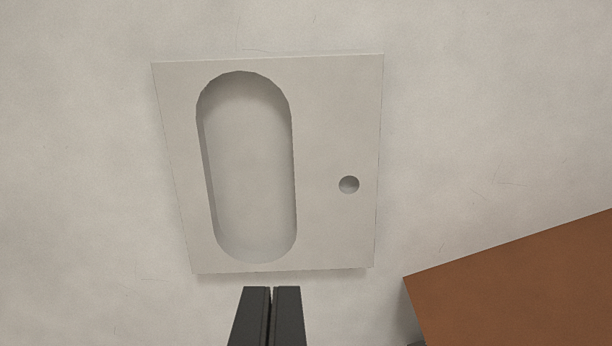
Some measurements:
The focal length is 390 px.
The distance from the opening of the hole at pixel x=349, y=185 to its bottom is 0.007 meters.
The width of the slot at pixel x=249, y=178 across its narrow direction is 0.045 meters.
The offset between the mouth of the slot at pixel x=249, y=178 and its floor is 0.012 meters.
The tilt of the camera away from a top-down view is 25 deg.
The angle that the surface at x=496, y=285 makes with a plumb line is 0 deg.
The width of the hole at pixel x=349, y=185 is 0.011 meters.
